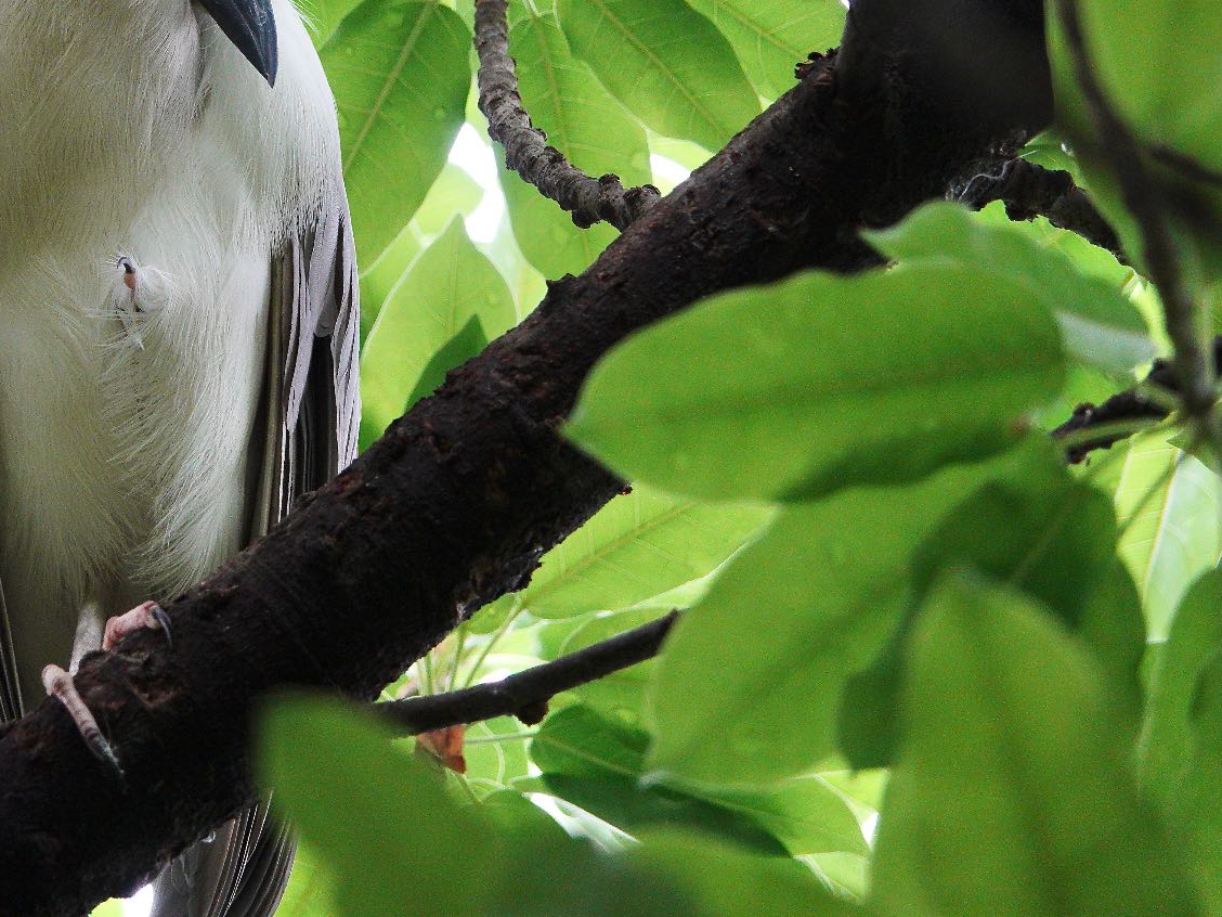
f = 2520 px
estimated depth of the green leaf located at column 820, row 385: 65.6 cm.
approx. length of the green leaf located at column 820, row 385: 13.0 cm.
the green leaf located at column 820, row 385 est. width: 5.6 cm.
